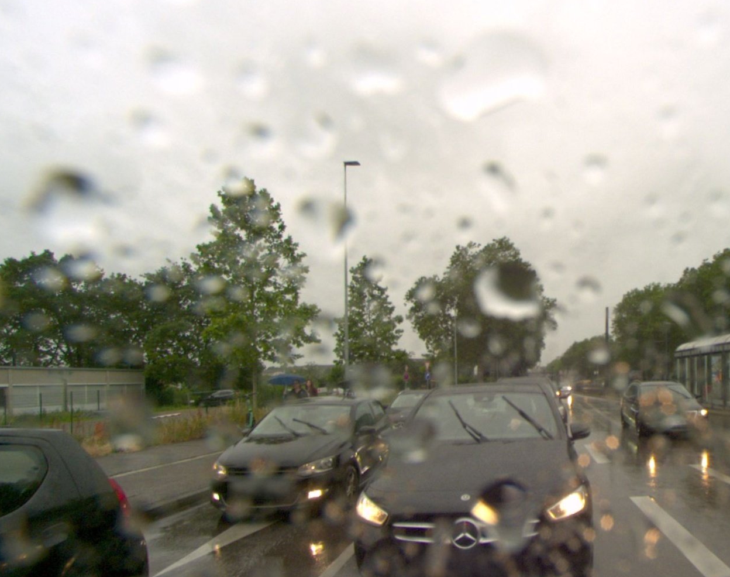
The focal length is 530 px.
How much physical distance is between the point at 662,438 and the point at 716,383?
9814 mm

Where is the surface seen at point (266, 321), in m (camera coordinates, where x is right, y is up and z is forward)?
(-3.02, -1.22, 19.86)

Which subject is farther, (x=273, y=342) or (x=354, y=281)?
(x=354, y=281)

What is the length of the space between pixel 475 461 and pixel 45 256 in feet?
240

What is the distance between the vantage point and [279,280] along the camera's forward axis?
71.5 feet

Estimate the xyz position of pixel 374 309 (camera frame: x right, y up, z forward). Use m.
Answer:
(0.85, -1.27, 32.71)

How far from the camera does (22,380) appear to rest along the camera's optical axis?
5073 cm

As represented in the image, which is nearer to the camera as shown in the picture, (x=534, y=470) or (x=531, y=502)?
(x=531, y=502)

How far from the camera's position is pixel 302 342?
2190 centimetres

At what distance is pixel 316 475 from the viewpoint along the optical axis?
6.47m

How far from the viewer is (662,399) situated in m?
13.7

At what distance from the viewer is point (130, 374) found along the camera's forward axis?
203 feet

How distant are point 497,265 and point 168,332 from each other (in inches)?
1361

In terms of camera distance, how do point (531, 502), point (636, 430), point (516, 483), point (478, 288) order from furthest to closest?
point (478, 288) > point (636, 430) > point (516, 483) > point (531, 502)

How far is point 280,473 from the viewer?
635 centimetres

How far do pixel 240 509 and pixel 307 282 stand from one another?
1587 centimetres

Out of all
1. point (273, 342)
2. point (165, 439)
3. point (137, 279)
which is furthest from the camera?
point (137, 279)

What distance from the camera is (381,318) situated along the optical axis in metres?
32.0

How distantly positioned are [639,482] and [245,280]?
53.1 feet

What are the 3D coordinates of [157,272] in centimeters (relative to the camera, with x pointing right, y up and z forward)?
(-2090, 105, 6786)

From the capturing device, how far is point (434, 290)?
6216cm

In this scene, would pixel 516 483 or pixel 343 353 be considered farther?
pixel 343 353

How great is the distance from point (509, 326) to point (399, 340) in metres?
29.0
